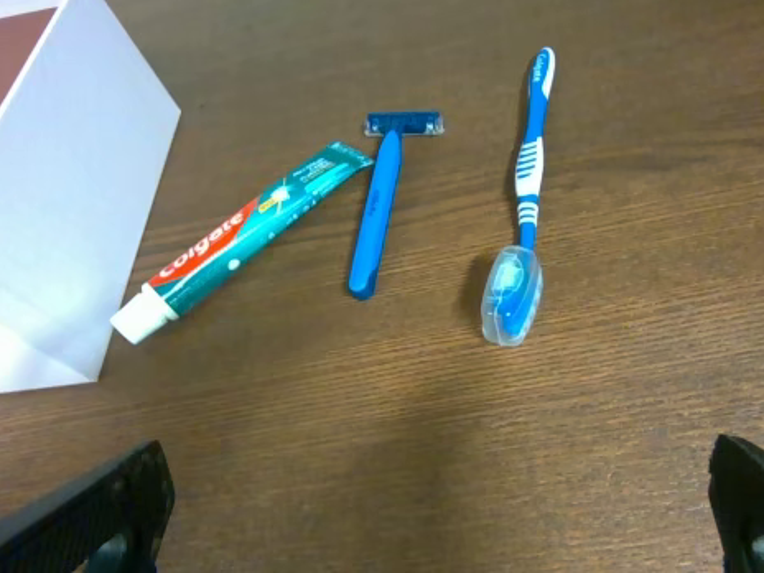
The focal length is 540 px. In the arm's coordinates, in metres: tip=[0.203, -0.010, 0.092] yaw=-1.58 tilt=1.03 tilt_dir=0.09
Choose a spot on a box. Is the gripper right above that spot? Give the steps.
Box: at (41, 111)
Where the gripper would land: (479, 547)
Offset right in the picture ≈ -0.174 m
Offset up in the picture ≈ 0.162 m
Picture right, in the arm's axes = (cos(yaw), sin(yaw)) = (cos(-1.58), sin(-1.58)) = (-0.009, -1.000)
Picture up, in the arm's axes = (-sin(yaw), cos(yaw)) = (1.000, -0.009)
Move = offset right · picture right + offset up · picture up = -0.174 · (-0.009, -1.000) + 0.162 · (1.000, -0.009) = (0.164, 0.173) m
Goal = tip + move = (0.203, -0.010) + (0.164, 0.173) = (0.367, 0.163) m
Length of the move = √(0.164² + 0.173²) = 0.238 m
Lined up (within 0.02 m)? 0.238 ≥ 0.02, so no
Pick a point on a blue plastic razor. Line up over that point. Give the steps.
Blue plastic razor: at (389, 125)
Where the gripper would land: (479, 547)
Offset right in the picture ≈ -0.038 m
Offset up in the picture ≈ 0.210 m
Picture right, in the arm's axes = (cos(yaw), sin(yaw)) = (cos(-1.58), sin(-1.58)) = (-0.009, -1.000)
Picture up, in the arm's axes = (-sin(yaw), cos(yaw)) = (1.000, -0.009)
Move = offset right · picture right + offset up · picture up = -0.038 · (-0.009, -1.000) + 0.210 · (1.000, -0.009) = (0.210, 0.036) m
Goal = tip + move = (0.203, -0.010) + (0.210, 0.036) = (0.413, 0.026) m
Length of the move = √(0.210² + 0.036²) = 0.213 m
Lined up to begin with (within 0.02 m)? 0.213 ≥ 0.02, so no
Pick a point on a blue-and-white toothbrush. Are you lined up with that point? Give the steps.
Blue-and-white toothbrush: at (509, 295)
Where the gripper would land: (479, 547)
Offset right in the picture ≈ 0.018 m
Offset up in the picture ≈ 0.085 m
Picture right, in the arm's axes = (cos(yaw), sin(yaw)) = (cos(-1.58), sin(-1.58)) = (-0.009, -1.000)
Picture up, in the arm's axes = (-sin(yaw), cos(yaw)) = (1.000, -0.009)
Move = offset right · picture right + offset up · picture up = 0.018 · (-0.009, -1.000) + 0.085 · (1.000, -0.009) = (0.085, -0.019) m
Goal = tip + move = (0.203, -0.010) + (0.085, -0.019) = (0.288, -0.029) m
Length of the move = √(0.085² + (-0.019)²) = 0.087 m
Lined up (within 0.02 m)? 0.087 ≥ 0.02, so no
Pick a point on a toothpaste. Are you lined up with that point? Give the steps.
Toothpaste: at (198, 270)
Where the gripper would land: (479, 547)
Offset right in the picture ≈ -0.122 m
Offset up in the picture ≈ 0.114 m
Picture right, in the arm's axes = (cos(yaw), sin(yaw)) = (cos(-1.58), sin(-1.58)) = (-0.009, -1.000)
Picture up, in the arm's axes = (-sin(yaw), cos(yaw)) = (1.000, -0.009)
Move = offset right · picture right + offset up · picture up = -0.122 · (-0.009, -1.000) + 0.114 · (1.000, -0.009) = (0.115, 0.121) m
Goal = tip + move = (0.203, -0.010) + (0.115, 0.121) = (0.318, 0.111) m
Length of the move = √(0.115² + 0.121²) = 0.167 m
Lined up (within 0.02 m)? 0.167 ≥ 0.02, so no
